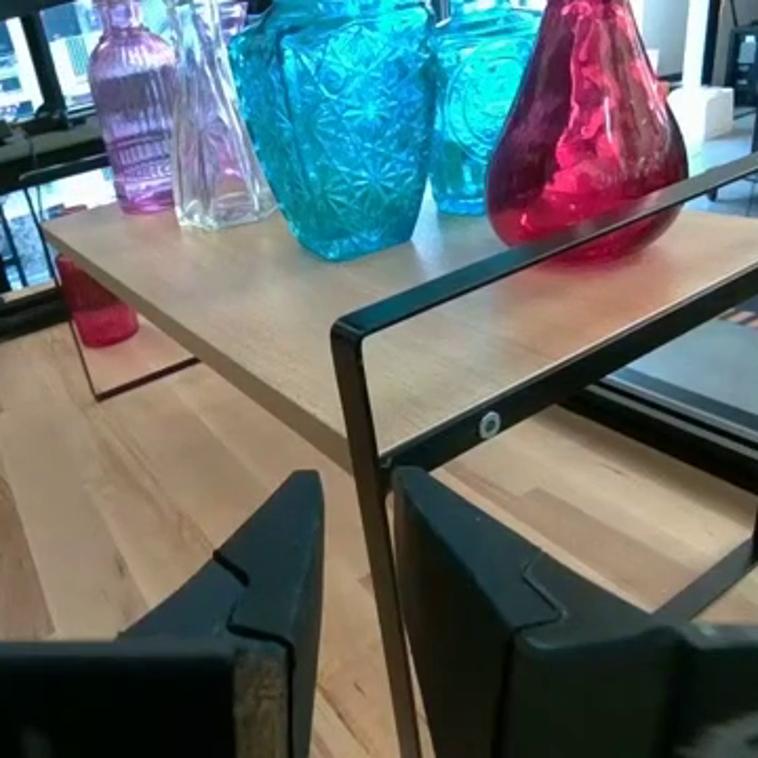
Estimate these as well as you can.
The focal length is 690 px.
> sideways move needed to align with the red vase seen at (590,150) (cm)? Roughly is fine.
It's 9 centimetres to the right.
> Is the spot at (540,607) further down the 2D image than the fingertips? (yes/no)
Yes.
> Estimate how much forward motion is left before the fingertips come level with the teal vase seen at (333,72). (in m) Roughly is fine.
0.18 metres or so.
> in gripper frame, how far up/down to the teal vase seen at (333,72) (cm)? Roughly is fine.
Go 7 centimetres up.
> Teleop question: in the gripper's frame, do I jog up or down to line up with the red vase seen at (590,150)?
Move the gripper up.
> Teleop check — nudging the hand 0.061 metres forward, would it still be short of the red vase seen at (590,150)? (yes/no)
yes
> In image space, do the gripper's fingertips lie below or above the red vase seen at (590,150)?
The gripper's fingertips appear below the red vase seen at (590,150) in the image.
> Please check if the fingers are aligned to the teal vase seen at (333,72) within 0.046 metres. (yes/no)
no
